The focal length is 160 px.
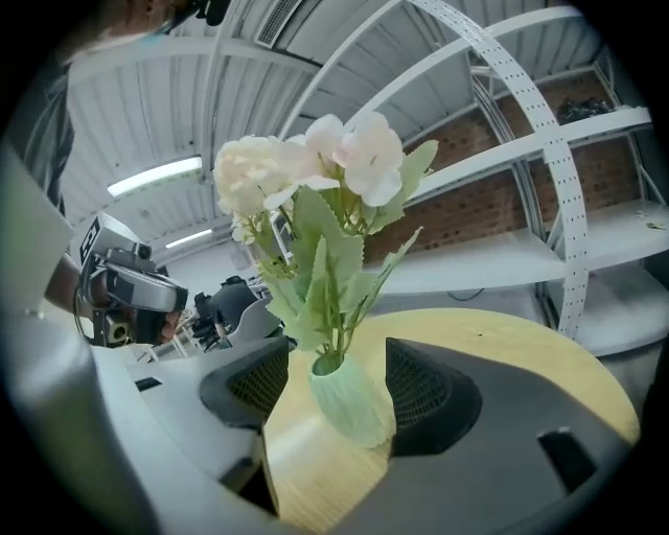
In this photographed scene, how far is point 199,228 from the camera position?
340.0cm

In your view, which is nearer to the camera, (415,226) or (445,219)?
(445,219)

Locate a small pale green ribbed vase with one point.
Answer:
[350, 401]

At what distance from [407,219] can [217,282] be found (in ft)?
18.991

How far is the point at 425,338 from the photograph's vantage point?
0.261 metres

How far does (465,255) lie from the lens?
751 millimetres

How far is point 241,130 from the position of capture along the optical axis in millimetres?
1591

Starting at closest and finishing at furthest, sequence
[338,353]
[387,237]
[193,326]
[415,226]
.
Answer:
[338,353] < [415,226] < [387,237] < [193,326]

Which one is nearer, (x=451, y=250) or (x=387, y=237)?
(x=451, y=250)

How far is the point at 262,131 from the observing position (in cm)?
178.6

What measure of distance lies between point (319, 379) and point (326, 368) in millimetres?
12

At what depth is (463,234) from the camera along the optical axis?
0.977m

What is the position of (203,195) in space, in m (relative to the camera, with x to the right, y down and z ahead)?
(-2.702, -1.425, 2.530)

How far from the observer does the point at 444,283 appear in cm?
61.8

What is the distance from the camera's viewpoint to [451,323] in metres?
0.258

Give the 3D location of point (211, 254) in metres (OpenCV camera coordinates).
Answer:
(-4.352, -0.384, 4.743)

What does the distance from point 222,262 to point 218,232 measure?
3.688 ft

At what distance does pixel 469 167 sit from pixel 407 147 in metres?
0.845
